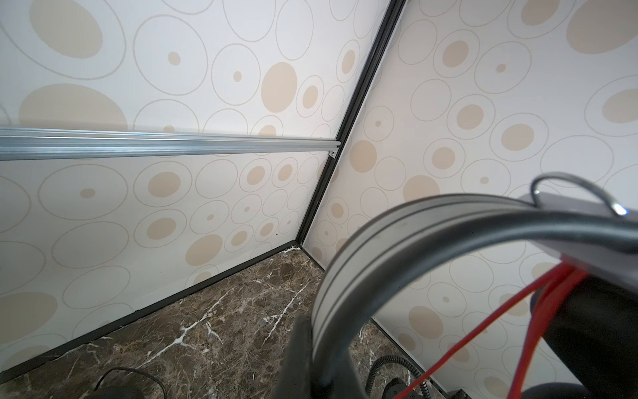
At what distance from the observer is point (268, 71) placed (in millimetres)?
477

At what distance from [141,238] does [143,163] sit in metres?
0.171

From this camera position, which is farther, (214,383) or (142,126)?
(214,383)

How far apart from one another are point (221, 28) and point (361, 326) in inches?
18.27

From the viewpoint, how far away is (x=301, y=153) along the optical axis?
28.10 inches

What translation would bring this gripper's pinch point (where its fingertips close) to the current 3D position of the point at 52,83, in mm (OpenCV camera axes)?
(-326, -185, 182)

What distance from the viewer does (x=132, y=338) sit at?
0.497m

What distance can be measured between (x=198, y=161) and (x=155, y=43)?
0.205 metres

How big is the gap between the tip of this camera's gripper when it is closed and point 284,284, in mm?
713

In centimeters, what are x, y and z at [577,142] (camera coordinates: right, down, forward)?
(55.5, -11.3, 47.3)

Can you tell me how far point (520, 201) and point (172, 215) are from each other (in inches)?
22.94

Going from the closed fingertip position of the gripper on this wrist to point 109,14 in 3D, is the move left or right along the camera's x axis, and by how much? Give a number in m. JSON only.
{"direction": "left", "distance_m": 0.258}

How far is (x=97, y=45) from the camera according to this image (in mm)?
285

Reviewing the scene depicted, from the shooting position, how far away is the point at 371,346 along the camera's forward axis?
7.9 cm

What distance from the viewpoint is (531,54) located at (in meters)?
0.495

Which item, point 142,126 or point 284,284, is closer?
point 142,126

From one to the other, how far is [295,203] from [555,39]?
2.543 ft

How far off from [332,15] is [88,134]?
51.6 cm

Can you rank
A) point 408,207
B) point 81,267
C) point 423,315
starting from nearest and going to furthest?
point 408,207
point 81,267
point 423,315

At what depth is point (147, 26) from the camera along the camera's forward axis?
30.8 cm

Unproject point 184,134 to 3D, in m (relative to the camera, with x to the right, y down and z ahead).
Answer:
(-0.241, -0.111, 0.408)

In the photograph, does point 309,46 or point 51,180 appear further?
point 309,46

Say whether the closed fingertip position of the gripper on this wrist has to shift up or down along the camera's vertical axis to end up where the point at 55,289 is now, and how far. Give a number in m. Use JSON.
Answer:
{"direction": "down", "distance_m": 0.105}

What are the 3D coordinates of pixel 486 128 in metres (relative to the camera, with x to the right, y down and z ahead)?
(0.431, -0.166, 0.562)

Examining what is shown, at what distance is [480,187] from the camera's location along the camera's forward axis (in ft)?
1.927

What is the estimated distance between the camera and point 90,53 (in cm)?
28.5

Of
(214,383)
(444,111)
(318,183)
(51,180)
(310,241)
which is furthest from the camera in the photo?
(310,241)
